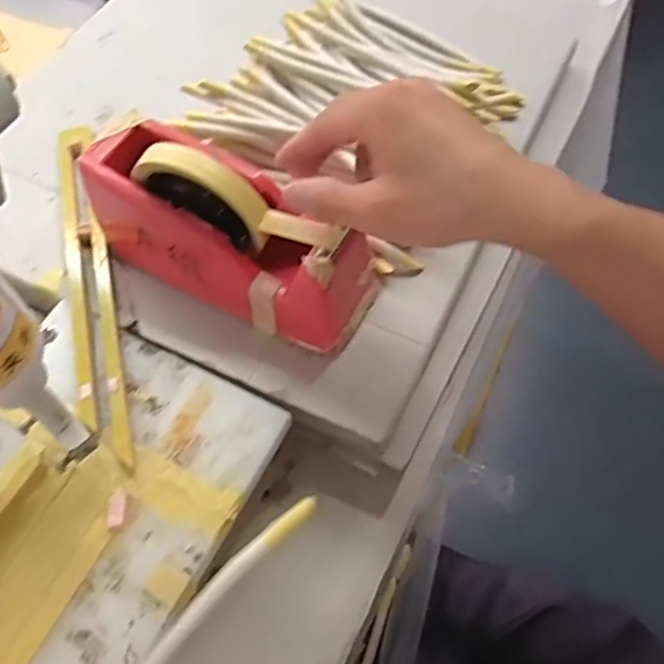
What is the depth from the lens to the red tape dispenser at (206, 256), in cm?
43.7
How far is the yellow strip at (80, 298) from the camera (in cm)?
47.9
